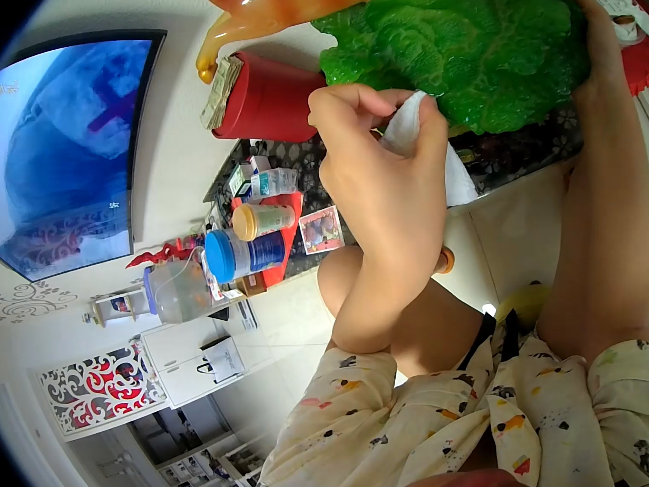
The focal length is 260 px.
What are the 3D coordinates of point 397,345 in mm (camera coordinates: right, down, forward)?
(115, 165, 386)

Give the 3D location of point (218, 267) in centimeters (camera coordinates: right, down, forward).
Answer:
(-24.8, 5.3, 57.6)

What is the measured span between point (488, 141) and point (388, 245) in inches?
8.41

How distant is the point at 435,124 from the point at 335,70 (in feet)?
0.324

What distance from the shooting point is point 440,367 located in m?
0.363

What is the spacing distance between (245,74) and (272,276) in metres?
0.569

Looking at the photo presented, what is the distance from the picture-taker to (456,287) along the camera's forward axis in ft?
2.268

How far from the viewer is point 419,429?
0.647 ft

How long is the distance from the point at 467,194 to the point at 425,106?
0.230 ft

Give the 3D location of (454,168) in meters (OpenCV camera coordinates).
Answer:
(0.089, -0.053, 0.160)

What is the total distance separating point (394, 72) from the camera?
0.489 feet

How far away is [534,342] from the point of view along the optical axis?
0.292m

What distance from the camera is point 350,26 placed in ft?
0.464

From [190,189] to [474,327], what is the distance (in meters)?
0.964

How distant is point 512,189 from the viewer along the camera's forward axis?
3.544ft

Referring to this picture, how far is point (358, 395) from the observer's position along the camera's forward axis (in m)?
0.251

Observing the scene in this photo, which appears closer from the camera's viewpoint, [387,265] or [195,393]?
[387,265]

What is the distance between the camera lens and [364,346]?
30.3 centimetres

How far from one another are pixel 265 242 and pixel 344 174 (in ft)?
1.696
